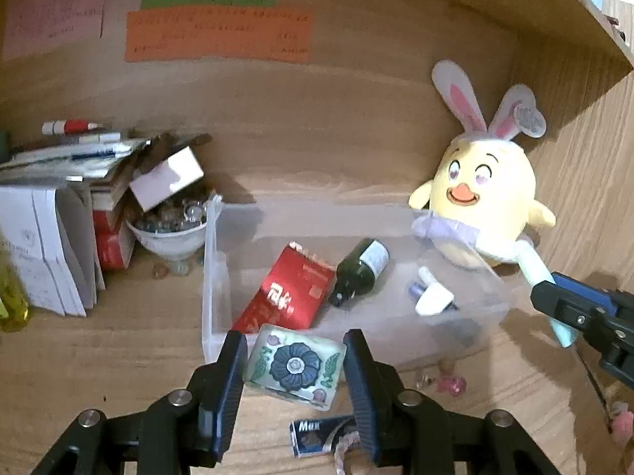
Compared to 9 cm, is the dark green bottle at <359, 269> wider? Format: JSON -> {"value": false}
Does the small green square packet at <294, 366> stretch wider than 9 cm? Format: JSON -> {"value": false}
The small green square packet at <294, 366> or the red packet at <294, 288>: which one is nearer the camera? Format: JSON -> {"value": "small green square packet"}
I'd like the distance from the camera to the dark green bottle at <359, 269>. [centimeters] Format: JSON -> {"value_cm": 29.8}
